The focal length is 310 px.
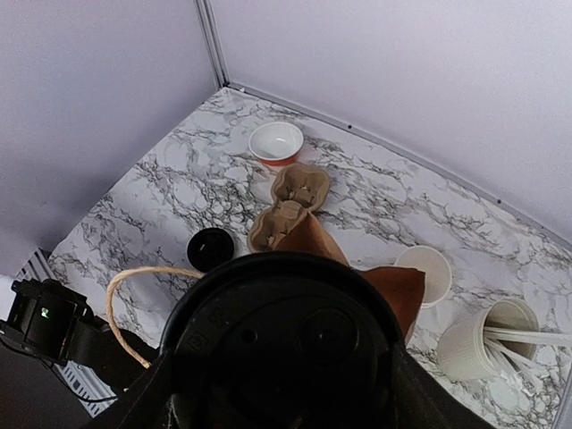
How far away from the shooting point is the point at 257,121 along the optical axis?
0.772 m

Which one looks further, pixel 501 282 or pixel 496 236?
pixel 496 236

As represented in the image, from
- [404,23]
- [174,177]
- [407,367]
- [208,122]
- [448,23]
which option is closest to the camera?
[407,367]

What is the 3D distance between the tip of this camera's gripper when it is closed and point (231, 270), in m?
0.037

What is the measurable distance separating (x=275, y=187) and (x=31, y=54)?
581mm

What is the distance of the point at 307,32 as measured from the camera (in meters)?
0.609

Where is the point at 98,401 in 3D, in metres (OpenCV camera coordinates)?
(-0.335, 0.352, 0.431)

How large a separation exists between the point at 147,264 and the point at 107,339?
35.2 centimetres

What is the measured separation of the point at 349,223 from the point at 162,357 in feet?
1.743

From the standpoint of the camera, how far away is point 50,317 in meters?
0.244

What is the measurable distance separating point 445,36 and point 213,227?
0.573 m

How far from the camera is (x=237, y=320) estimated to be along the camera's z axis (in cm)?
8.9

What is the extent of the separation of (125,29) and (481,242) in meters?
0.908

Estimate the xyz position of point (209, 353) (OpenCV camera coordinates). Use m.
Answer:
(-0.021, 0.043, 0.086)

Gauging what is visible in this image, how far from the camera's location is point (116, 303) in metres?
0.538

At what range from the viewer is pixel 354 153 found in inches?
26.83

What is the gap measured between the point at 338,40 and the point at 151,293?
0.639 metres

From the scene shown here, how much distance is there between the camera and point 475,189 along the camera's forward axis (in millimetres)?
598

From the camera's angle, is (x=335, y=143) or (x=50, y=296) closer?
(x=50, y=296)

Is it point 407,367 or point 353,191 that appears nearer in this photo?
point 407,367

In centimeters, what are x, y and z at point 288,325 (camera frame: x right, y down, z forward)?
(0.3, 3.4, 8.8)

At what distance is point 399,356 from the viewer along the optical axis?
0.085m

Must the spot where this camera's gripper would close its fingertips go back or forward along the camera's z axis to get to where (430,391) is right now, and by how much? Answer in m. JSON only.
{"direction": "back", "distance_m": 0.029}

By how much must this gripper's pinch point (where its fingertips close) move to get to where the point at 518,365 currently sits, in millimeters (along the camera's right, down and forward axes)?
(284, 130, 163)

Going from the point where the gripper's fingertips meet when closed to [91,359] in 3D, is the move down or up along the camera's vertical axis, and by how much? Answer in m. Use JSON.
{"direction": "down", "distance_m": 0.092}

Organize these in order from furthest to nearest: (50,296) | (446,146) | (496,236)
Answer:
(446,146) → (496,236) → (50,296)

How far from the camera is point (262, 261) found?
0.098 m
